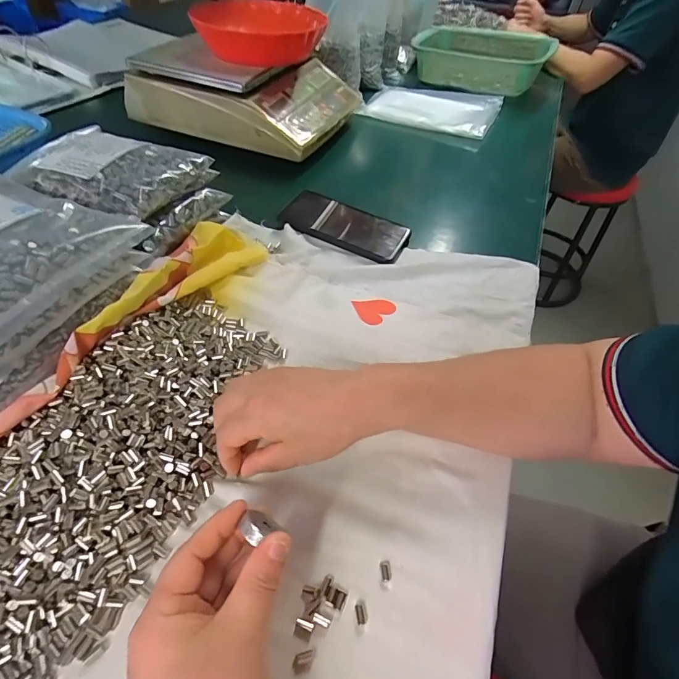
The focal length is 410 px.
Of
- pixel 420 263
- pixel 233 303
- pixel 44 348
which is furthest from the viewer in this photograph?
pixel 420 263

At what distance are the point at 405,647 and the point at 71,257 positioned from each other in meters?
0.366

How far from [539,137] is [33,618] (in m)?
1.369

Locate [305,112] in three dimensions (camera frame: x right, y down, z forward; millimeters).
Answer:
(-53, -360, 648)

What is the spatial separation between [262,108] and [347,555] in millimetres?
596

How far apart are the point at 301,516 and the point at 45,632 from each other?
161 mm

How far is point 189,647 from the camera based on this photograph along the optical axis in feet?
0.609

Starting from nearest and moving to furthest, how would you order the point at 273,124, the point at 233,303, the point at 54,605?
the point at 54,605 → the point at 233,303 → the point at 273,124

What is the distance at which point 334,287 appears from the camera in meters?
0.459

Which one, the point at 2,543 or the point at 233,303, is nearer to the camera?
the point at 2,543

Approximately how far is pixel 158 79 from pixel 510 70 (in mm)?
675

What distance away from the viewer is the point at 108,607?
0.252m

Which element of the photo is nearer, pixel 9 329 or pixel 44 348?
pixel 9 329

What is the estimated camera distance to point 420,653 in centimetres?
24.4

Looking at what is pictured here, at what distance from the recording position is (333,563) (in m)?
0.276

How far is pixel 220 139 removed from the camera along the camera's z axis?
0.649 metres

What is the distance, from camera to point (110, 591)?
10.09 inches

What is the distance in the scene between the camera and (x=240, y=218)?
0.522 metres

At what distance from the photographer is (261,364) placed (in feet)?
1.259

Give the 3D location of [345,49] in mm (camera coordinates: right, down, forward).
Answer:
(11, -556, 781)

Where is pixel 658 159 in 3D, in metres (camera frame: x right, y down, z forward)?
(0.951, -0.536, 1.215)

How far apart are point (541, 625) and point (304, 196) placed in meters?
0.555

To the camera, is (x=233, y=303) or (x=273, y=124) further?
(x=273, y=124)
